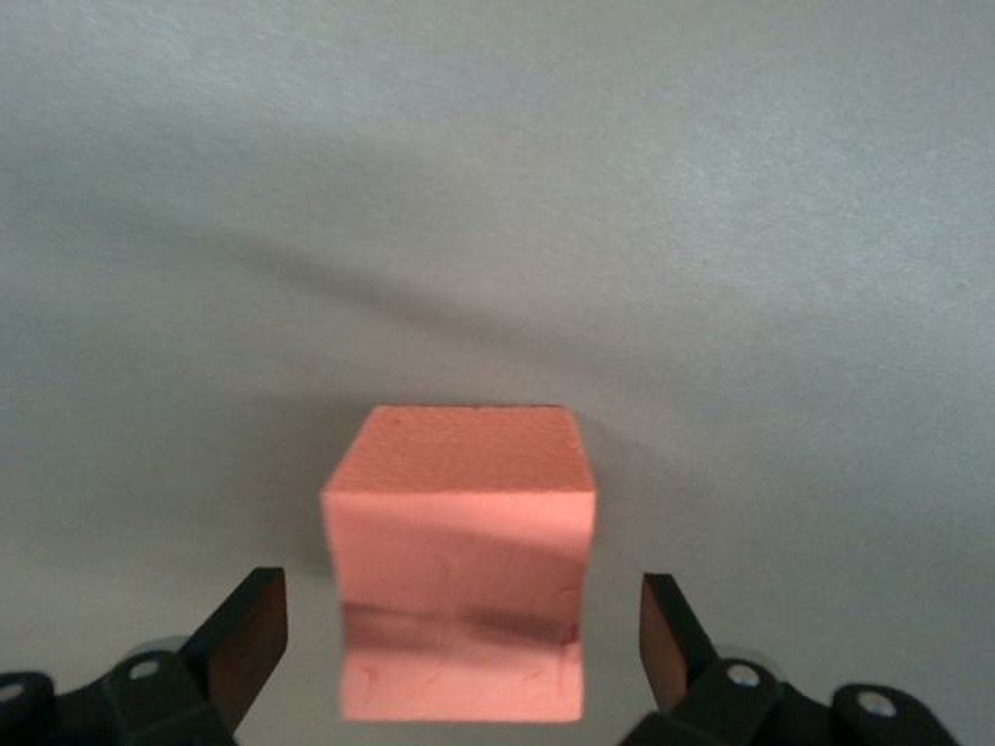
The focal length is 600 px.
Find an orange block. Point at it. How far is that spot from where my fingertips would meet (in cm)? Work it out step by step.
Where the fingertips would meet: at (464, 607), depth ≈ 16.4 cm
Orange block: at (457, 505), depth ≈ 12.0 cm
Forward = object depth - fingertip depth = 12.0 - 16.4 = -4.4 cm
Right of the fingertips ≈ 0.1 cm
Down from the fingertips ≈ -3.7 cm
Distance = √(forward² + right² + down²) = √((-4.4)² + 0.1² + (-3.7)²) = 5.7 cm
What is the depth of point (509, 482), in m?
0.12
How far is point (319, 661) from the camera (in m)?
0.21
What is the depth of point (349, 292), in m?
0.17
